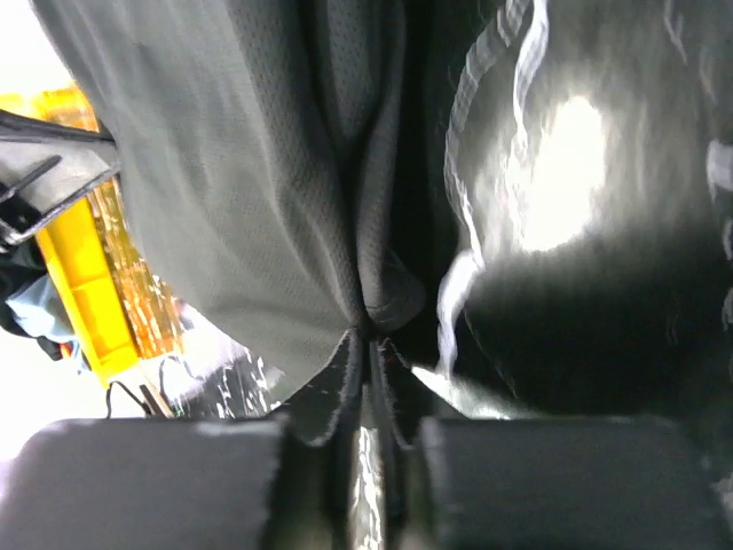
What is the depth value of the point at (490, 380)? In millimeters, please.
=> 119 millimeters
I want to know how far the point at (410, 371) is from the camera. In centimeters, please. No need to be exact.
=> 10 centimeters
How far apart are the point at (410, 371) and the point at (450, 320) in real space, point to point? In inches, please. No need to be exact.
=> 1 inch
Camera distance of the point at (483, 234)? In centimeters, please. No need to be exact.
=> 10 centimeters
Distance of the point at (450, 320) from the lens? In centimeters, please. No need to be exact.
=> 12 centimeters
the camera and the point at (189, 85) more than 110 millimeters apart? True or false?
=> true
